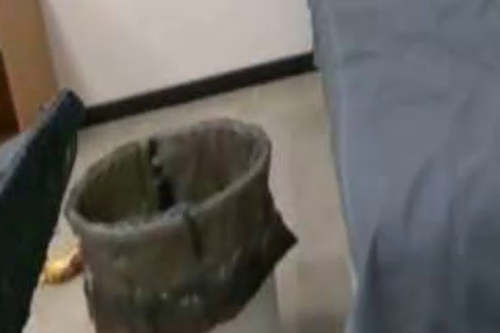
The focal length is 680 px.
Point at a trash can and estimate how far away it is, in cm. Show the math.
Location: (184, 237)
Opposite edges: (93, 322), (272, 276)
Apparent span = √((272 − 93)² + (322 − 276)²) = 185 px
Real span ≈ 21.5 cm
Depth = focal length × real span ÷ apparent span = 680 × 21.5 ÷ 185 = 79.0 cm
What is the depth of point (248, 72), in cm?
201.6
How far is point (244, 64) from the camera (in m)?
2.018
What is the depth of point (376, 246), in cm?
54.5
